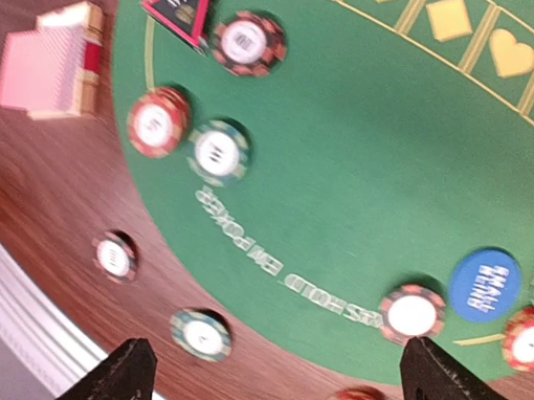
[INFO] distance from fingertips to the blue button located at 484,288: 161 millimetres
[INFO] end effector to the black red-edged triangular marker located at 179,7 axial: 184 millimetres
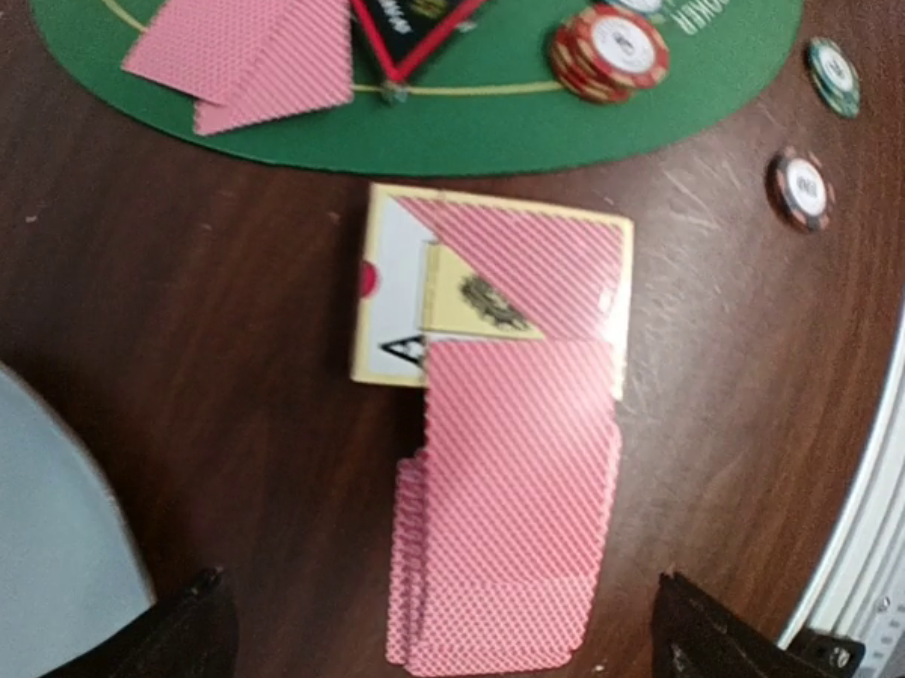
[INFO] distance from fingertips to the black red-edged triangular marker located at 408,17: 195 millimetres
